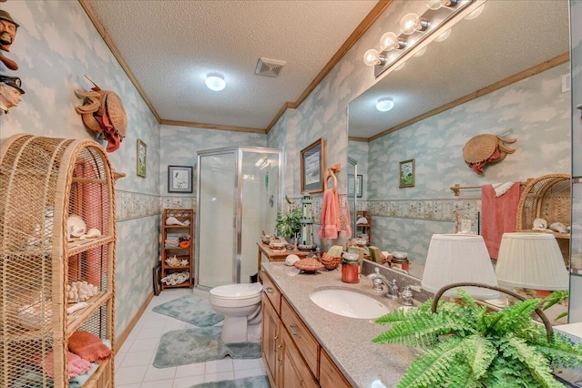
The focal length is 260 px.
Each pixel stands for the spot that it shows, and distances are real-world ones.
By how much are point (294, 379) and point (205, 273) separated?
2.86 metres

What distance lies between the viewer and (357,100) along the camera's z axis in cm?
185

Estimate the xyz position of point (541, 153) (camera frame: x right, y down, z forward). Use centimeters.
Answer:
(80, -13, 84)

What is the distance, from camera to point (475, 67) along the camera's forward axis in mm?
1039

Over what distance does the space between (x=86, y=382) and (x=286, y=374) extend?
0.88 m

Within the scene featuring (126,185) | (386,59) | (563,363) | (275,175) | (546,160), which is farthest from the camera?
(275,175)

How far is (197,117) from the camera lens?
3.88 m

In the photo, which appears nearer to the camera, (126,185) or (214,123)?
(126,185)

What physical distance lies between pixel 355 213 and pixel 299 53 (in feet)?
4.62

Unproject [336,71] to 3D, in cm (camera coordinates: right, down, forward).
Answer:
(39, -104, 223)

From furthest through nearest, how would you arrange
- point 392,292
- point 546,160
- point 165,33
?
point 165,33 > point 392,292 > point 546,160

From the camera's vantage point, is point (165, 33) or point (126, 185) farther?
point (126, 185)

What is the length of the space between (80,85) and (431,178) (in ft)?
6.88

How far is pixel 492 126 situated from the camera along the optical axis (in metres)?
0.97

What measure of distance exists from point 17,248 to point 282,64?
7.07 feet

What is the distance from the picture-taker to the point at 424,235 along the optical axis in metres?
1.30

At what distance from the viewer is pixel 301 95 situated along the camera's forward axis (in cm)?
298

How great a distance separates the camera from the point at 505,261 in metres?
0.88

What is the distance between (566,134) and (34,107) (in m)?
2.03

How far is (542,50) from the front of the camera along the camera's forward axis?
83cm

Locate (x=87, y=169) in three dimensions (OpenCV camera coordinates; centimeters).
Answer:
(-105, -13, 137)

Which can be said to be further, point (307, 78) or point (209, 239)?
point (209, 239)

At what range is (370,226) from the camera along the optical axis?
5.70 feet
